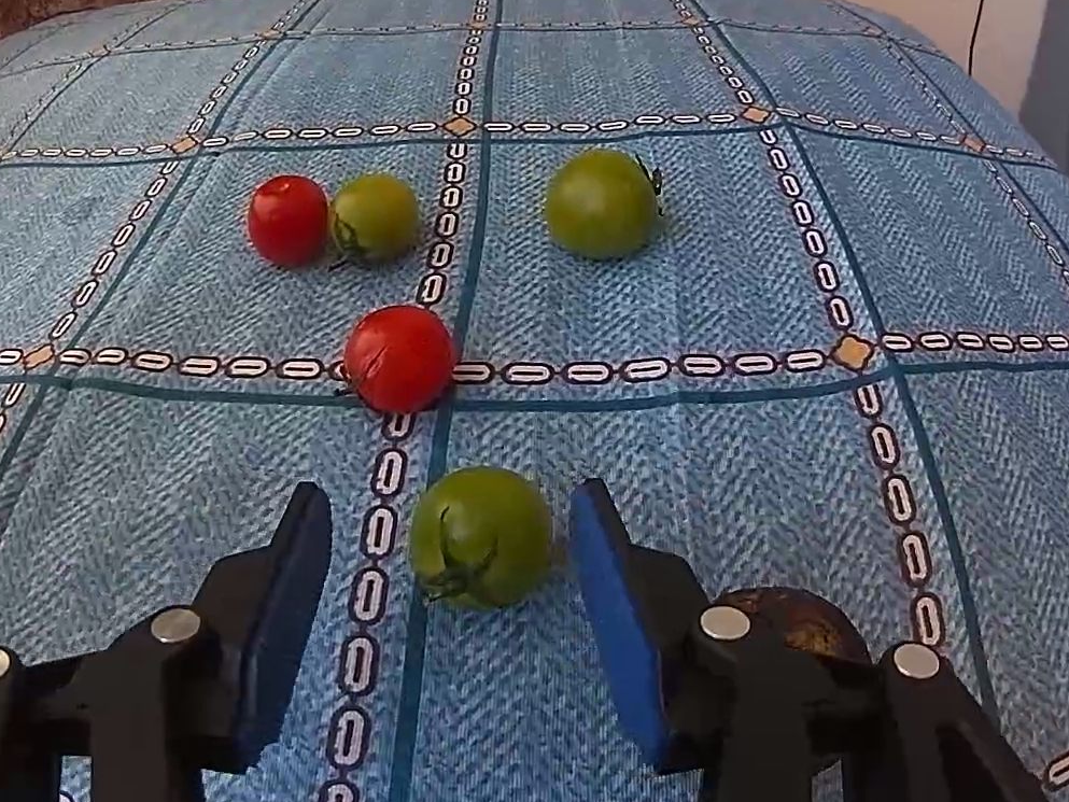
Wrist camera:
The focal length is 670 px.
The green tomato @ (483, 523) is the destination. Which way should the red tomato @ (285, 212) be pushed: left or right?
Answer: Right.
Which horizontal direction in the frame leads the blue checked cloth @ (884, 373) to the green tomato @ (483, 523)?
Answer: Left.
The red tomato @ (285, 212) is staying where it is; to get the green tomato @ (483, 523) there, must it go farther from the camera or closer to it?
Answer: Farther.
Down or up: in the picture, where is the red tomato @ (285, 212) compared with the green tomato @ (483, 523)?
Answer: Up.
